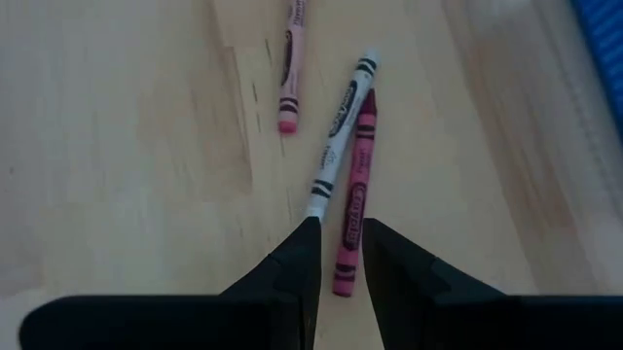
the white crayon @ (340,131)–the magenta crayon @ (355,210) distance = 1.4in.
Euclidean the pale pink crayon @ (288,72)–point (369,94) = 1.5in.
d(point (131,203), point (18,18)) = 4.3in.
